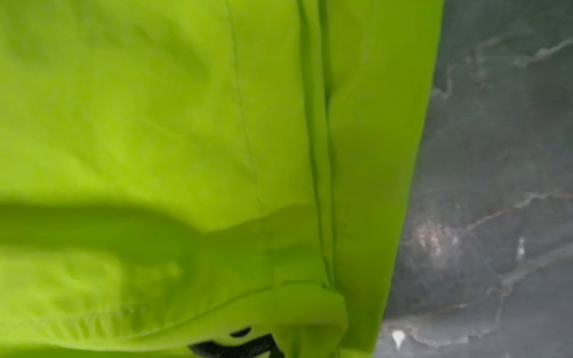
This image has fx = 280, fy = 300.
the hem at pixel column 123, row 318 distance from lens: 0.10 m
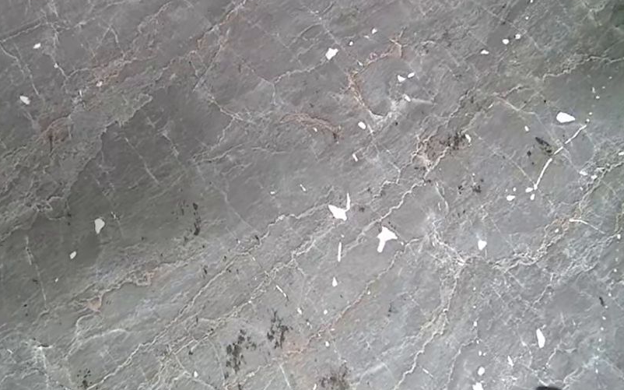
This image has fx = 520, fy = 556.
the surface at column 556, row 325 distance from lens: 0.26 m
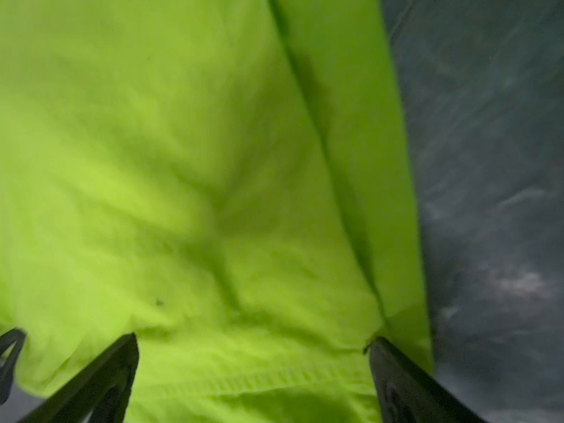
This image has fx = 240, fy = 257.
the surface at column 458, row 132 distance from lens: 0.08 m
